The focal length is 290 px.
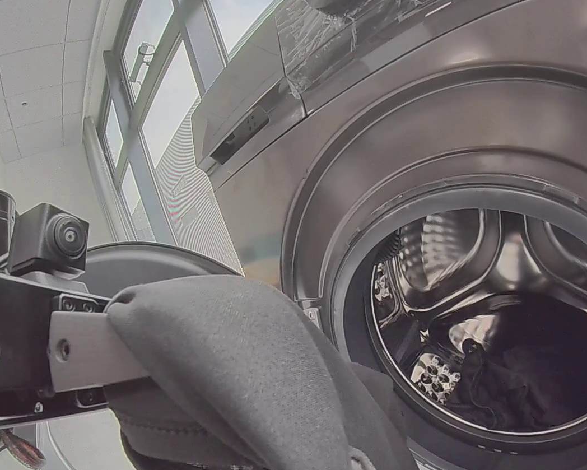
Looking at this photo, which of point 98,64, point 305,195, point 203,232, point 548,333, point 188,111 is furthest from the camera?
point 98,64

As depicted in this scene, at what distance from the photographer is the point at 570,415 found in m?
0.198

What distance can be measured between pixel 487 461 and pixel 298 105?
16.61 inches

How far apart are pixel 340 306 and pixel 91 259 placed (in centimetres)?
28.2

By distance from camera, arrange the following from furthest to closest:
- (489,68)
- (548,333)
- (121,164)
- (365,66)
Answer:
(121,164) → (548,333) → (365,66) → (489,68)

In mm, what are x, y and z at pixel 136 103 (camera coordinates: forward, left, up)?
(2318, 1341, 1166)

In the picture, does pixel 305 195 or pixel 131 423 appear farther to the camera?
pixel 305 195

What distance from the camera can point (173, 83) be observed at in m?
1.840

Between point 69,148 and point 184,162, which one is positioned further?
point 69,148

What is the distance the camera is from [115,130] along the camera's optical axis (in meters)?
2.994

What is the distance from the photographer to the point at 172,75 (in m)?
1.835

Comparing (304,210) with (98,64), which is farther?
(98,64)

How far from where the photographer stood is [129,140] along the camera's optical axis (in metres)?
2.533

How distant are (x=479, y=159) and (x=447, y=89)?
5.0 cm

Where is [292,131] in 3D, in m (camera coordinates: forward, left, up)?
(0.273, 0.002, 0.097)

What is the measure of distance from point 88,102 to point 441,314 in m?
4.120

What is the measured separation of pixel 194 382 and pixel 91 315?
4.5cm

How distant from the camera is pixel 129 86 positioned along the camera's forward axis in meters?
2.444

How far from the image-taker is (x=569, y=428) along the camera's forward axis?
7.16 inches

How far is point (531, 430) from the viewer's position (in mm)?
223

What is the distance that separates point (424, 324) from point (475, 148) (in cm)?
45.6

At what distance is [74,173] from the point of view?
3.303 m

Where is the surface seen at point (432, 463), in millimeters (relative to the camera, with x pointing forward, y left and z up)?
(248, -161, -262)
